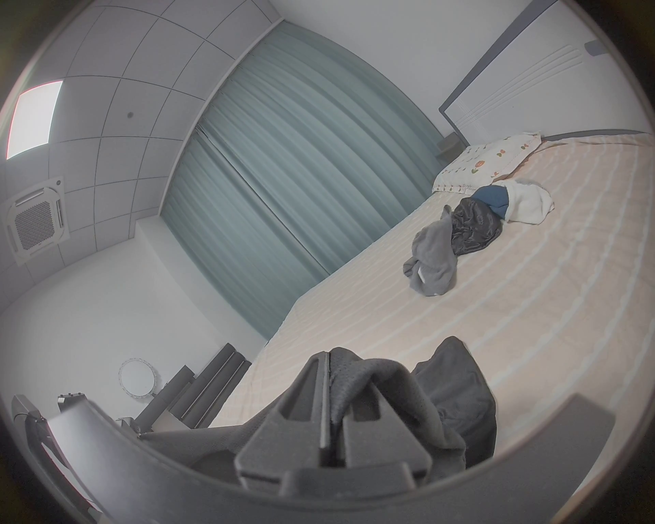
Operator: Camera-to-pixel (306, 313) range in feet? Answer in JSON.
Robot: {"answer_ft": 3.6}
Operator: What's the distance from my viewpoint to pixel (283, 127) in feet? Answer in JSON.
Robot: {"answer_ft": 4.6}
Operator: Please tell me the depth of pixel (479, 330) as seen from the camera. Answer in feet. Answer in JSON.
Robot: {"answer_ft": 0.8}
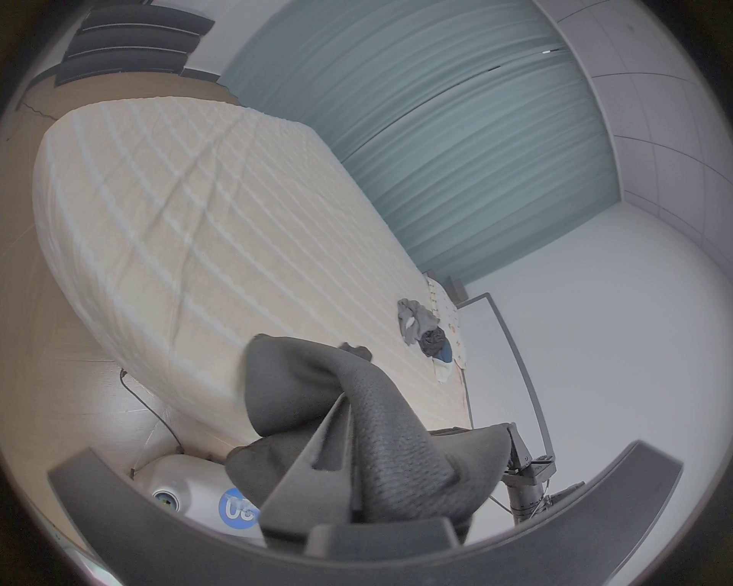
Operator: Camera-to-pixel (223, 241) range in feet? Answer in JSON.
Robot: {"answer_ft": 1.0}
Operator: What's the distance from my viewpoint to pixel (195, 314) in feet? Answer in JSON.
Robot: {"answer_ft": 0.8}
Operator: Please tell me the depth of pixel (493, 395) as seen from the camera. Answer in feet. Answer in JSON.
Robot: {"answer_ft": 3.4}
